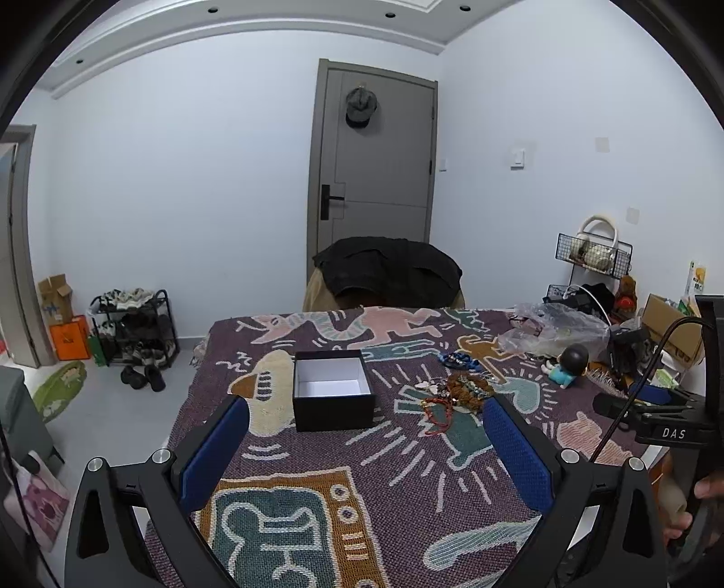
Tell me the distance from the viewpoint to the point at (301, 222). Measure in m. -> The point at (301, 222) sits about 1.72 m away.
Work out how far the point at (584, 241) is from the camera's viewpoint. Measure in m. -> Roughly 0.72 m from the viewpoint.
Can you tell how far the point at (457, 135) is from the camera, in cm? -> I'd estimate 147 cm.
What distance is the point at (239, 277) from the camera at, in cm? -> I'd estimate 173 cm.
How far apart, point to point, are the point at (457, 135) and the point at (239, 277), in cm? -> Approximately 173 cm.
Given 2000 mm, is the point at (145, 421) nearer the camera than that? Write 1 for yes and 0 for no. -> 1
